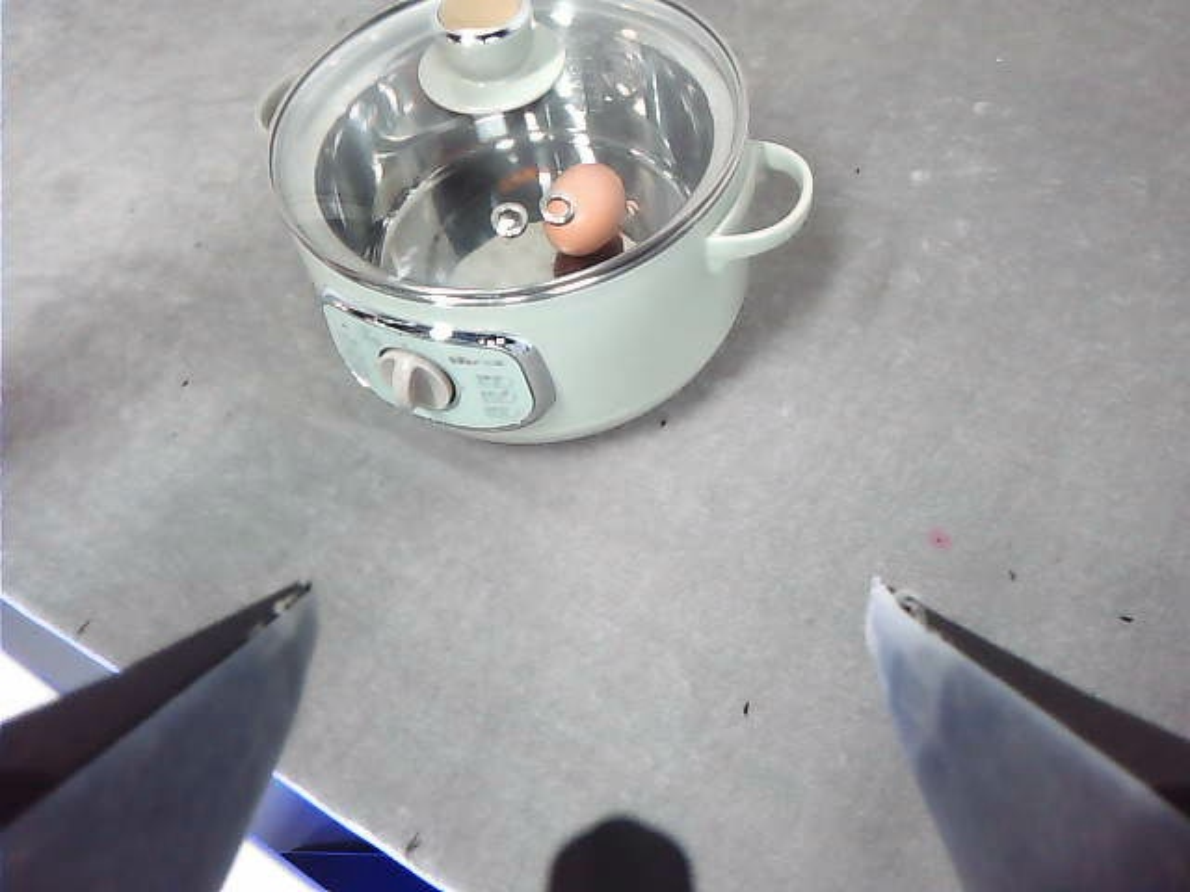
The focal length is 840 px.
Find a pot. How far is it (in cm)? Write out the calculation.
Pixel: (614, 354)
Edge pixels: (329, 333), (739, 64)
Apparent size = sqrt((739 - 329)^2 + (333 - 64)^2) = 490 px
True size ≈ 24.6 cm
Distance from the camera = focal length * true size / apparent size = 840 * 24.6 / 490 = 42.2 cm
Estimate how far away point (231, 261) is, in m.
0.574
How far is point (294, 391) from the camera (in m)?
0.514
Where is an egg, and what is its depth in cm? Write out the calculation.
Pixel: (582, 209)
Edge pixels: (584, 164), (584, 255)
Apparent size = 255 - 164 = 91 px
True size ≈ 4.7 cm
Distance from the camera = focal length * true size / apparent size = 840 * 4.7 / 91 = 43.4 cm
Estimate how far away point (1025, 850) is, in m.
0.096
